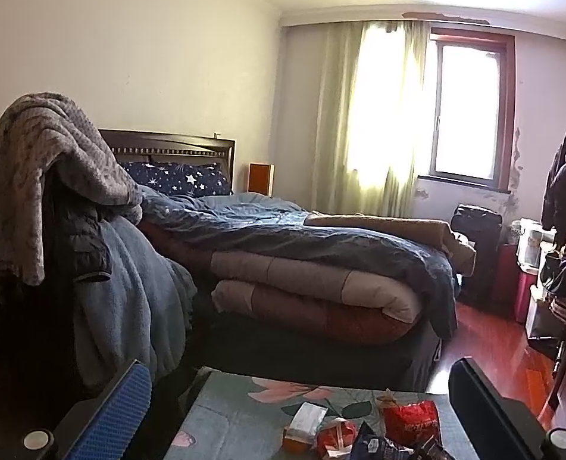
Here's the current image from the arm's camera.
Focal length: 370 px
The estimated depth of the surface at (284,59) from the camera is 376 centimetres.
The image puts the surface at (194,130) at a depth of 290 centimetres.
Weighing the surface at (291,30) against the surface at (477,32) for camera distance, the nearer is the surface at (477,32).
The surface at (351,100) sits 341 centimetres from the camera.
